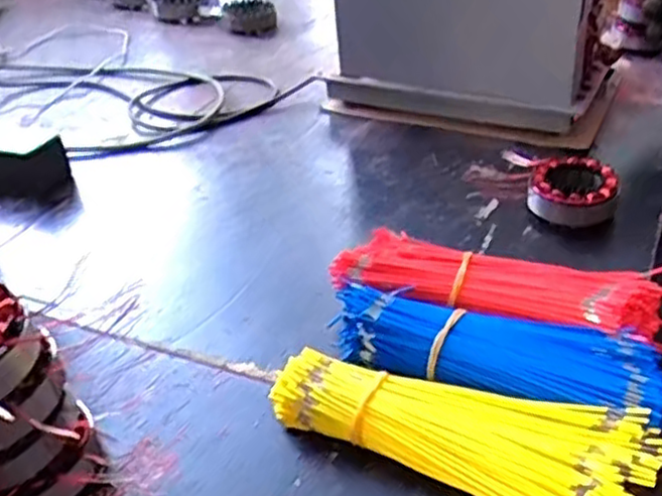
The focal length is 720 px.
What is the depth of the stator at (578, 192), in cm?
71.5
